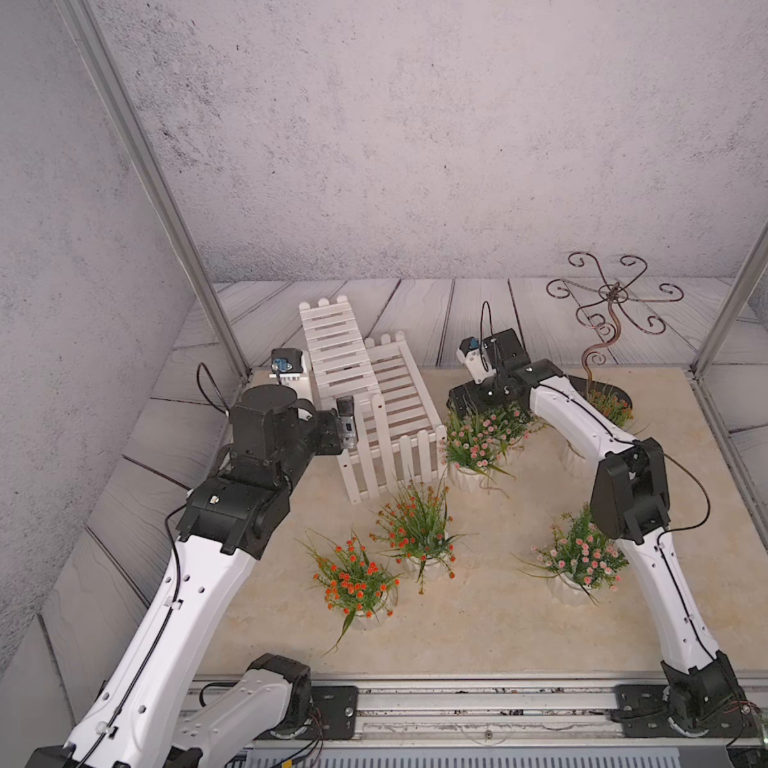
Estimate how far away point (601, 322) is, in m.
0.86
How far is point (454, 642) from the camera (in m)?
0.82
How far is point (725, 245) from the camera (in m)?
1.01
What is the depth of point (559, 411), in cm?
72.8
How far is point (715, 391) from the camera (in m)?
1.22
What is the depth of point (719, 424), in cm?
117.7
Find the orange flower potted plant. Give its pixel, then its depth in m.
(352, 587), 0.722 m
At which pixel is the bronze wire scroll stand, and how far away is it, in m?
(611, 295), 0.925 m
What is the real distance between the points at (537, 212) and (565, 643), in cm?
80.0
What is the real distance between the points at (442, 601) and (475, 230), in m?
0.72
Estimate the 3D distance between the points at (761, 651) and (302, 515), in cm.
85.7
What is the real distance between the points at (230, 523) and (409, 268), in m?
0.74
